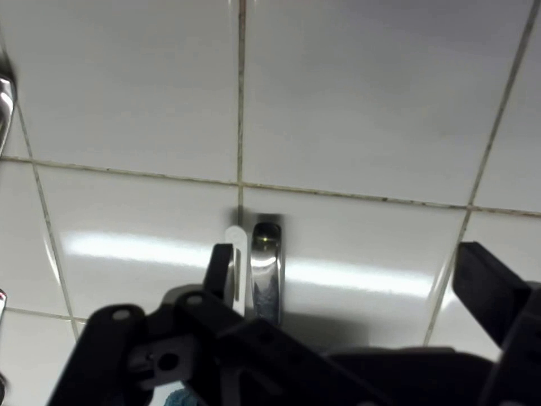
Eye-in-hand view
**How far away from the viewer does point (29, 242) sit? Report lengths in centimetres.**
about 24.7 centimeters

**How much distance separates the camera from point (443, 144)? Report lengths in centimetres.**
about 18.3 centimeters

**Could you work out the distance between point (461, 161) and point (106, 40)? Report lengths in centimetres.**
about 16.7 centimeters

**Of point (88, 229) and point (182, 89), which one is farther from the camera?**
point (88, 229)

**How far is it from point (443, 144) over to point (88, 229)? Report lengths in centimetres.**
about 19.2 centimeters

